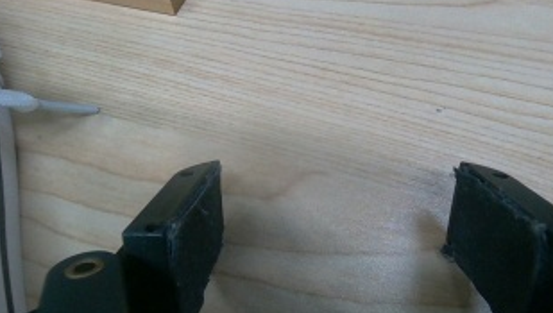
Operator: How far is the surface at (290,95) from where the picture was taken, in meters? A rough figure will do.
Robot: 0.13 meters
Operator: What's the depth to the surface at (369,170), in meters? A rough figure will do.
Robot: 0.12 meters
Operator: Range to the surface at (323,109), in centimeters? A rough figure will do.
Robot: 13 centimeters
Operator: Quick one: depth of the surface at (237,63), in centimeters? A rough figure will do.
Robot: 14 centimeters
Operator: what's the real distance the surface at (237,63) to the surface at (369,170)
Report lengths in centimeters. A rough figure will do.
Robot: 6 centimeters
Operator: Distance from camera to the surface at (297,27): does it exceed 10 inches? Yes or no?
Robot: no
